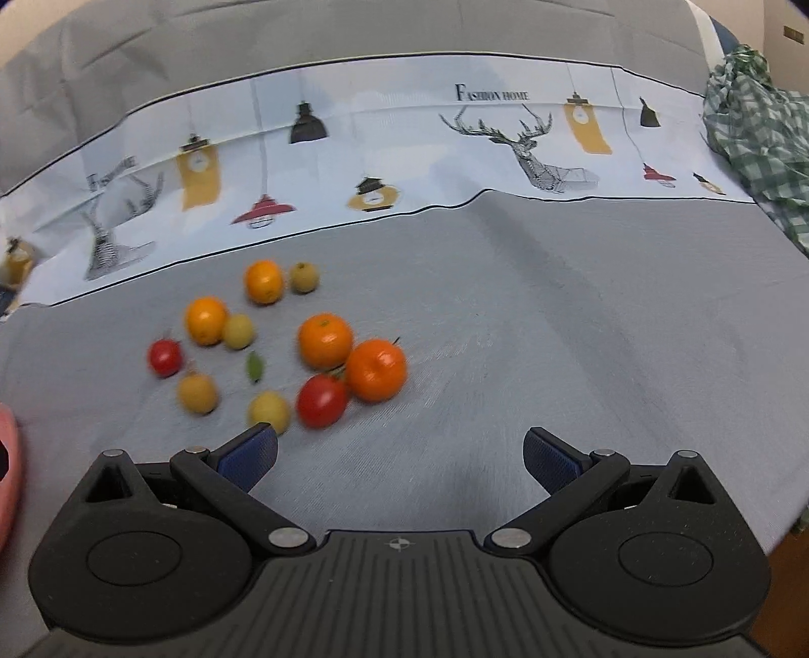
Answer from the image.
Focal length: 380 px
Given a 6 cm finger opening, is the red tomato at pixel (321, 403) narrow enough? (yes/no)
yes
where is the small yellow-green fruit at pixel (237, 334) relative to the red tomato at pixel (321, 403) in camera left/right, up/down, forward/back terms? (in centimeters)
left 8 / up 4 / forward 5
